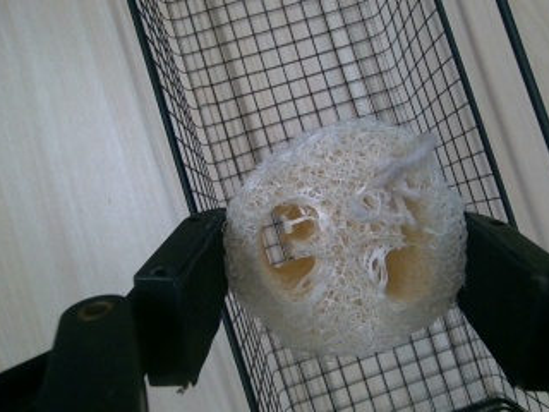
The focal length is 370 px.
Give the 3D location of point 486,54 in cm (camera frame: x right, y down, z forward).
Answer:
(15.3, -11.0, 25.7)

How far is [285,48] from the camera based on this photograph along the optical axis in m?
0.261

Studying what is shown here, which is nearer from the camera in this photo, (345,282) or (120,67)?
(345,282)

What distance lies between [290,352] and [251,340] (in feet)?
0.091

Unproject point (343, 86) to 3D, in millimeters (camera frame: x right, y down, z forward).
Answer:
(49, -84, 258)

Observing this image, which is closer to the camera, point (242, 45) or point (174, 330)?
point (174, 330)

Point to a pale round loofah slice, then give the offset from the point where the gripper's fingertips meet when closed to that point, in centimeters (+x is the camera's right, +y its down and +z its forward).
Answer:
(345,236), offset (-0.2, 0.0, -2.9)

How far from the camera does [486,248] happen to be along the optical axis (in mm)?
78

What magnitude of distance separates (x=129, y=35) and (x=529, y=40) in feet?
0.935

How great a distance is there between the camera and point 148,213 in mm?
258

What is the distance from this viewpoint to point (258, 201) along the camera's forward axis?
0.279 feet

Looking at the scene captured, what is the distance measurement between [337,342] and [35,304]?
0.245 m

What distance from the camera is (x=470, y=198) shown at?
0.251m

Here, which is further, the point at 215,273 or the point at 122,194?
the point at 122,194

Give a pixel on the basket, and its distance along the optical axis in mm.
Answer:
(301, 69), 260 mm

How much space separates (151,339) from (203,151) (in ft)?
0.655

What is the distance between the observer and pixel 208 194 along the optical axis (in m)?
0.256

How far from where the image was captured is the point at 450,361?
247 mm

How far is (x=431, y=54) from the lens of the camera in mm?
257
